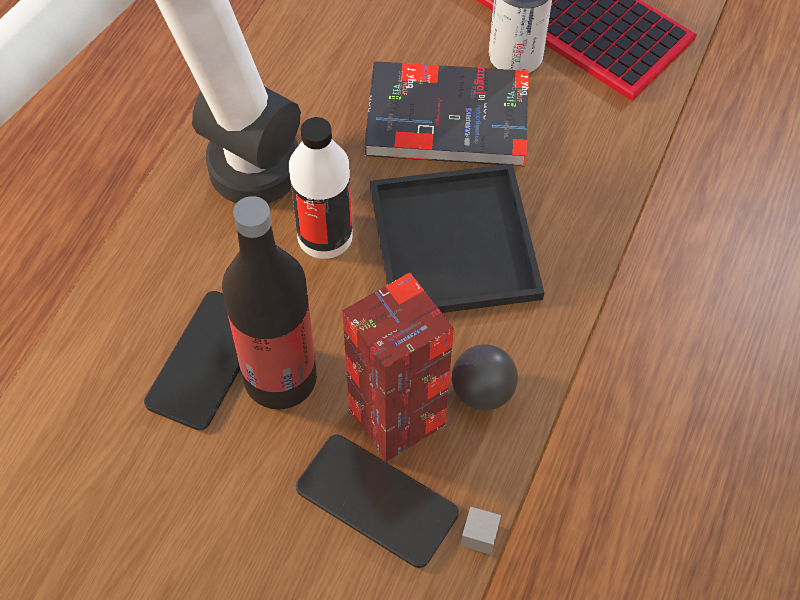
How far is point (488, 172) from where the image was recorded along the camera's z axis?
1386 millimetres

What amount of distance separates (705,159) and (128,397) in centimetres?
133.0

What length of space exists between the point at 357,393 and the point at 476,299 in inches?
7.60

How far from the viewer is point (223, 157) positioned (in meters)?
1.37

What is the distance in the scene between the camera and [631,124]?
143.8 cm

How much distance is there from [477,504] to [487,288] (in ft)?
0.81

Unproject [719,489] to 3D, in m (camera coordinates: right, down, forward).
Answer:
(0.497, 0.295, 1.907)

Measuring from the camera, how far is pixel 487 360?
120.4 cm

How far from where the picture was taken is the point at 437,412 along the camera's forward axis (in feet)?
3.93

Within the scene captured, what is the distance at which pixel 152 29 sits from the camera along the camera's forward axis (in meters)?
2.38

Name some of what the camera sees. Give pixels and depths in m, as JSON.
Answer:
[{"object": "block", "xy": [480, 530], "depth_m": 1.155}, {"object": "tray", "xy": [458, 237], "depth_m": 1.353}]

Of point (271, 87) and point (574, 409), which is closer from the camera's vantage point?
point (271, 87)

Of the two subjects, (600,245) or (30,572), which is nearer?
(30,572)

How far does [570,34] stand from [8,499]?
2.741 feet

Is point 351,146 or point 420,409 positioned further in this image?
point 351,146

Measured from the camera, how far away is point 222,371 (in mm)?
1262

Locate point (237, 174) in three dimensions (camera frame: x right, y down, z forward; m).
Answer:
(-0.180, -0.139, 1.355)

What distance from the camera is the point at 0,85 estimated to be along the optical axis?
0.97 m
